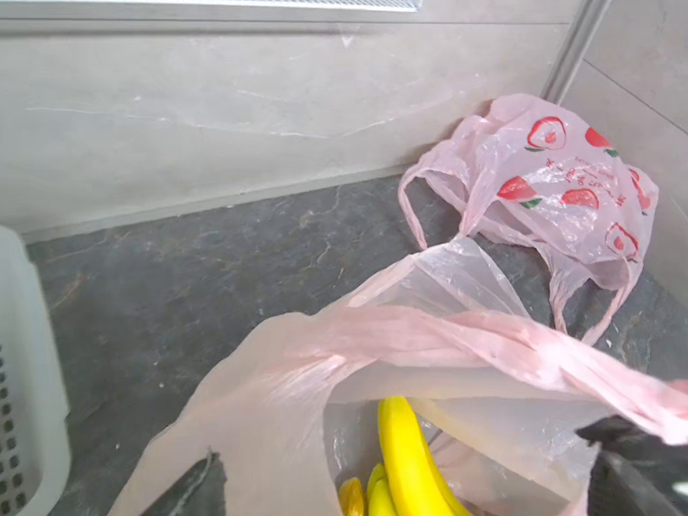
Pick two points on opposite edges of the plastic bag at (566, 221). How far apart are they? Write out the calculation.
True span: about 35.1 cm
Opposite edges: (437, 144), (641, 266)
Span in pixels = sqrt((641 - 437)^2 + (266 - 144)^2) = 238 px
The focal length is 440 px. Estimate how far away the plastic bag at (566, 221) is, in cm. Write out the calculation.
Distance = focal length * true span / span in pixels = 440 * 35.1 / 238 = 64.9 cm
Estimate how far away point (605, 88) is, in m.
0.80
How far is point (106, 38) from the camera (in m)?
0.45
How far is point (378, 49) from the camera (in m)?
0.62
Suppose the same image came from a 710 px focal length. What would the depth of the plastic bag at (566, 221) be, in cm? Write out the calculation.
Distance = focal length * true span / span in pixels = 710 * 35.1 / 238 = 104.7 cm
